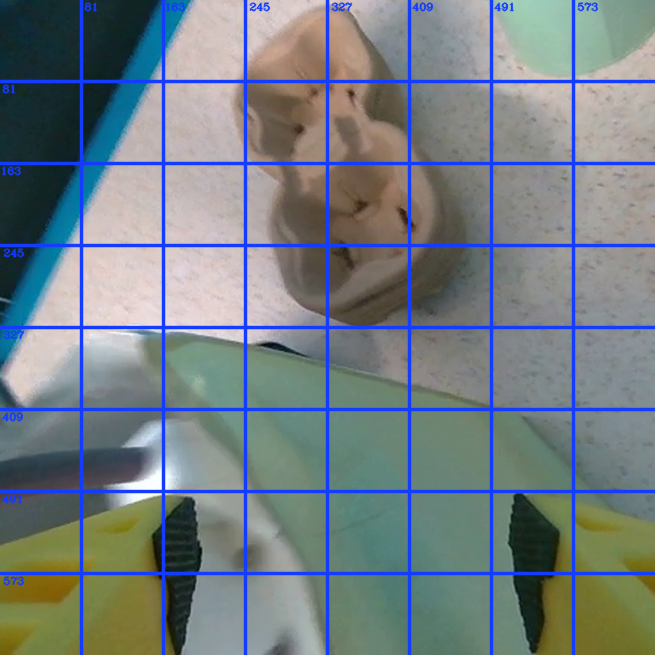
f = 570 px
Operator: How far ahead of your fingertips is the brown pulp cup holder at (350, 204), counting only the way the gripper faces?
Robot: 30 cm
